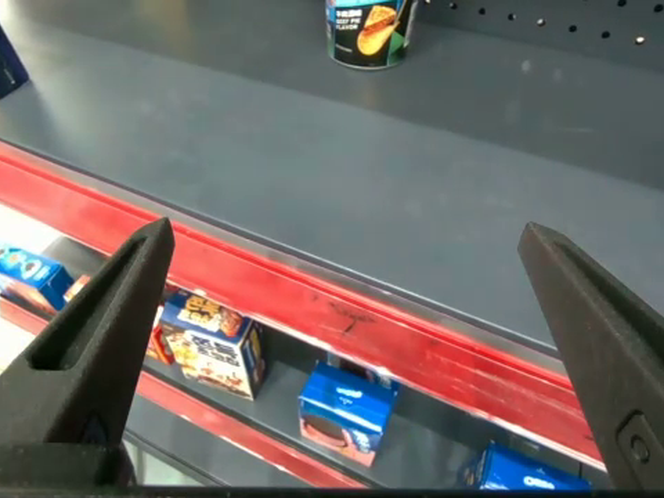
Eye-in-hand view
Quick one: depth of point [28, 157] (millimetres)? A rough figure will do. Leave out the unit.
Answer: 310
Is point [72, 269] farther from the camera than point [50, 86]? Yes or no?
Answer: Yes.
Could you estimate how far point [620, 302] is from the camera (millimetres)? A rough figure will do. Leave out the unit.
Answer: 95
Tell me how far into the scene point [349, 238] sits, measured from the camera. Report lengths in millimetres. A rough figure will do. Leave out the unit.
Answer: 282
